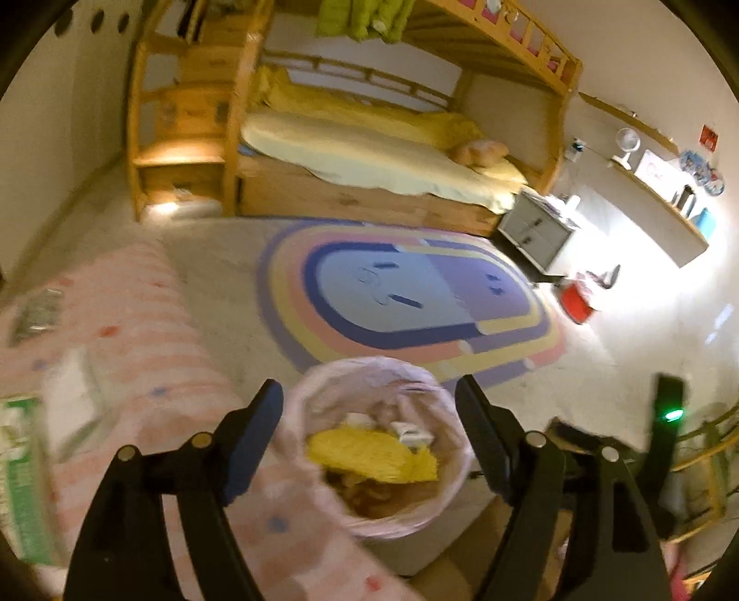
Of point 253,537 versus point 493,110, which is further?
point 493,110

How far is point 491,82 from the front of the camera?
1.745 metres

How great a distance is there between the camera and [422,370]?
0.442 metres

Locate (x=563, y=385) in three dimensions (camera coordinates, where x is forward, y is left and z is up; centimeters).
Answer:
(95.5, -81.4, -30.1)

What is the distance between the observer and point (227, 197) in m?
1.008

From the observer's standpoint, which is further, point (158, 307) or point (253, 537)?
point (158, 307)

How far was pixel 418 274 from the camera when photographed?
3.786 ft

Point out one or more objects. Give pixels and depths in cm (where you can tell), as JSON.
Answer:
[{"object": "green light", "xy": [672, 416]}, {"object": "white carton", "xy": [411, 432], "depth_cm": 39.8}, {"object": "bin", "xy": [455, 490], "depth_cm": 32.4}, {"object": "yellow foam net", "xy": [370, 456]}, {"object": "green packet", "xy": [23, 481]}, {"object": "silvery wrapper", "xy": [37, 312]}]

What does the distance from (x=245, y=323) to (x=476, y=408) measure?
75.1cm

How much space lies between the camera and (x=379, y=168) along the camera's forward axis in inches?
43.63

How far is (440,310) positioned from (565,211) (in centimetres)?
116.8

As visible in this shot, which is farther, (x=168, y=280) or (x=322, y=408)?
(x=322, y=408)

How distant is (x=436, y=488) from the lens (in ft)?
1.088

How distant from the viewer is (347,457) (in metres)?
0.323

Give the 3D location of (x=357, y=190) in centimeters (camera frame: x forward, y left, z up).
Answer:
(117.8, 4.9, 54.2)

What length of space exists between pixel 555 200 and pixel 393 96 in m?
1.690

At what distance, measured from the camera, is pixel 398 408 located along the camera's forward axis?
47.5cm

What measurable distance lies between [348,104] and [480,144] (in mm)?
1029
